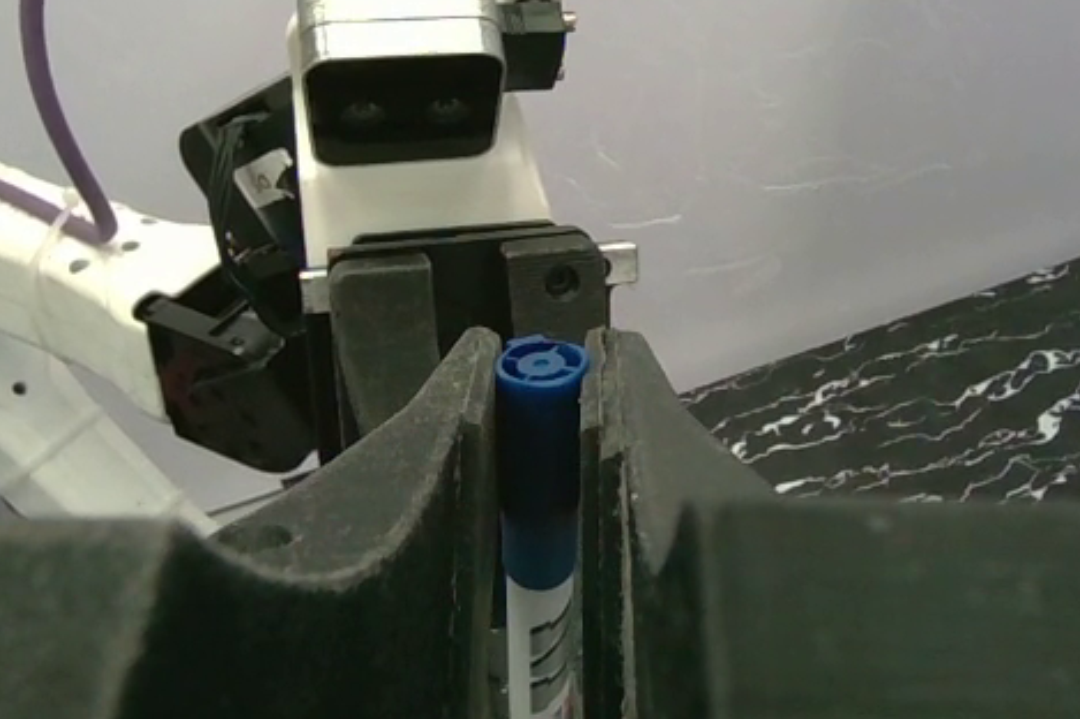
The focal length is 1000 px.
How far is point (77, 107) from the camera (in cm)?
69.2
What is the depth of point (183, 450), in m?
0.809
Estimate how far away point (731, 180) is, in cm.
80.8
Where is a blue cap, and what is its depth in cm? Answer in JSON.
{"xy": [544, 365], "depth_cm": 12.7}
